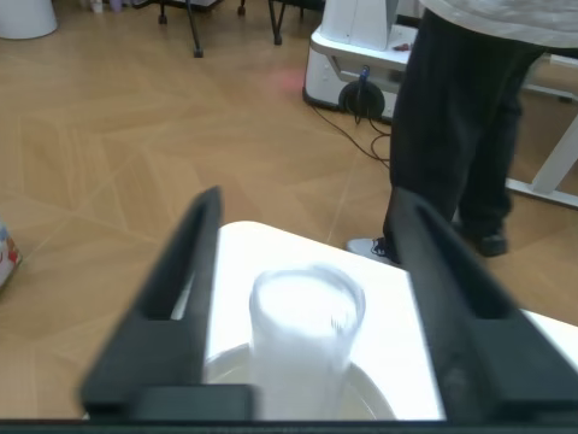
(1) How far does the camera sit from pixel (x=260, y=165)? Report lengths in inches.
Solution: 58.2 in
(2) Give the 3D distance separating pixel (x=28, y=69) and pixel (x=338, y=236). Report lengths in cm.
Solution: 175.2 cm
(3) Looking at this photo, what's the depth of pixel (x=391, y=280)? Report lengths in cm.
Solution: 26.3 cm
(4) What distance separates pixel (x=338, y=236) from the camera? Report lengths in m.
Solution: 1.258 m
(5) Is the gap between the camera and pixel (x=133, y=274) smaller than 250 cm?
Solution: yes
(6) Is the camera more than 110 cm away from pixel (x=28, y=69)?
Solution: yes
